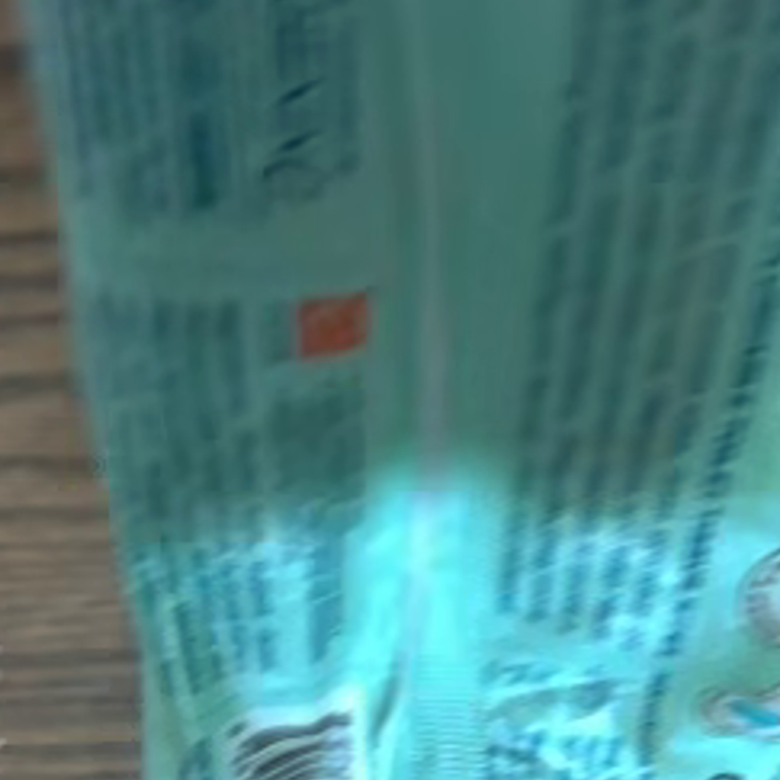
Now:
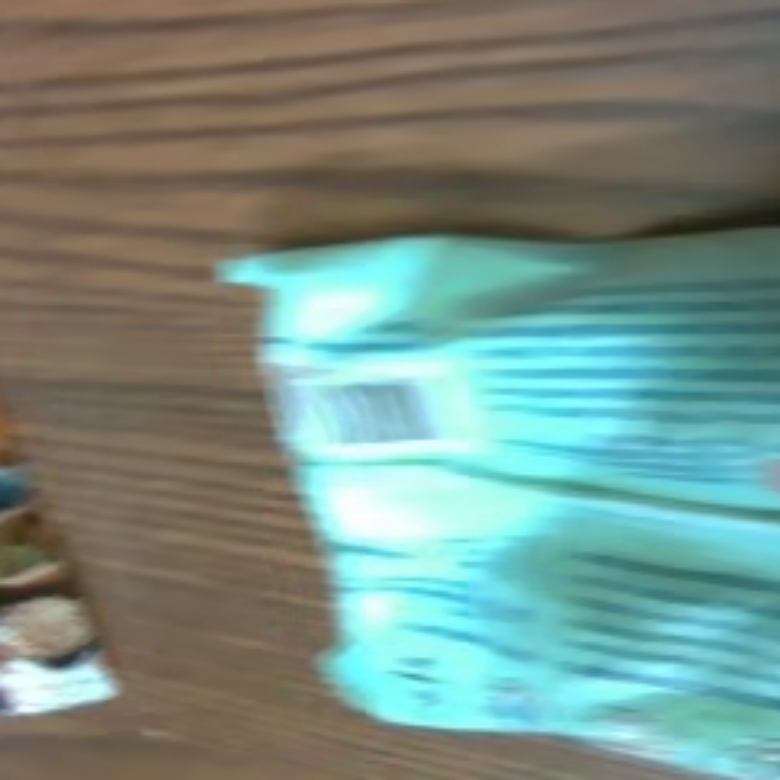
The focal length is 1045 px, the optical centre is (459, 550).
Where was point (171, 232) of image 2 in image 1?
out of view
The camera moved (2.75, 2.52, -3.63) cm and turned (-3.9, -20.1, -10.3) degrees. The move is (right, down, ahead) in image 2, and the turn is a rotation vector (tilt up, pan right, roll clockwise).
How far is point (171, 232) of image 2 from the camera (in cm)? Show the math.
Same point in image 1: out of view, so can't triangulate
Estimated depth: about 16.5 cm
